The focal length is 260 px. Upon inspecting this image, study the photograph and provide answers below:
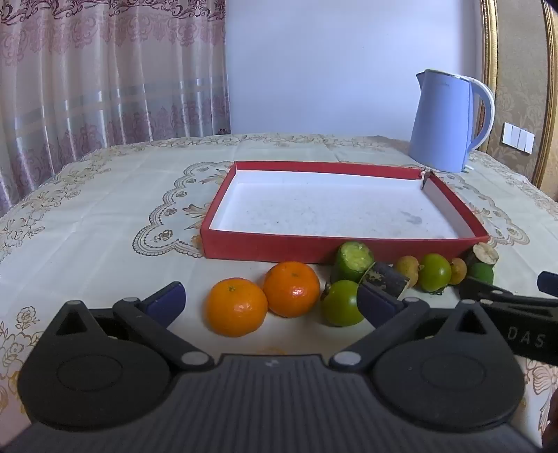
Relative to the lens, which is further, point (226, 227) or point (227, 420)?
point (226, 227)

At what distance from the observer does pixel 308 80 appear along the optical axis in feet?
3.528

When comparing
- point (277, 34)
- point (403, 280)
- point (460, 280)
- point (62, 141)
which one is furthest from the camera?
point (277, 34)

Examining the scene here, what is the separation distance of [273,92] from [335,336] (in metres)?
1.226

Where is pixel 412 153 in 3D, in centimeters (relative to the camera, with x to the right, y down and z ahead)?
(33.5, -16.3, 54.1)

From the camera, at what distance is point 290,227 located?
0.951ft

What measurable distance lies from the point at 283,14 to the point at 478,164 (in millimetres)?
1035

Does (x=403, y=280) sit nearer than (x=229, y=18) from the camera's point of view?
Yes

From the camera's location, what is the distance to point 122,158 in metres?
0.535

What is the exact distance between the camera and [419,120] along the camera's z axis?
49.8 centimetres

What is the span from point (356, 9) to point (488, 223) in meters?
1.052

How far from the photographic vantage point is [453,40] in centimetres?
67.8

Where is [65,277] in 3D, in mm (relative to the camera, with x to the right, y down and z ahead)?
(-220, 60, 208)

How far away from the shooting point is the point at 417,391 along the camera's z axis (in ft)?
0.140

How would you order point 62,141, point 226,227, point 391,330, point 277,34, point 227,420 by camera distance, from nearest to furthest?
point 227,420
point 391,330
point 226,227
point 62,141
point 277,34

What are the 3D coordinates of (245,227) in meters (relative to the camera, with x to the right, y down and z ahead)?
(-0.030, 0.006, 0.291)

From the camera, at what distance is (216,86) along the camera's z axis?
1.222 meters

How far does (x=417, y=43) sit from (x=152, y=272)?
1.212 m

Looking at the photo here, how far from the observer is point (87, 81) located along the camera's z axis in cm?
61.4

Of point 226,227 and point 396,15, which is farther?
point 396,15

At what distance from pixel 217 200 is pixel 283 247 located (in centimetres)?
10.4

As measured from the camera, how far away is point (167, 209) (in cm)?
33.0

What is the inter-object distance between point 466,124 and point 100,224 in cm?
72.0
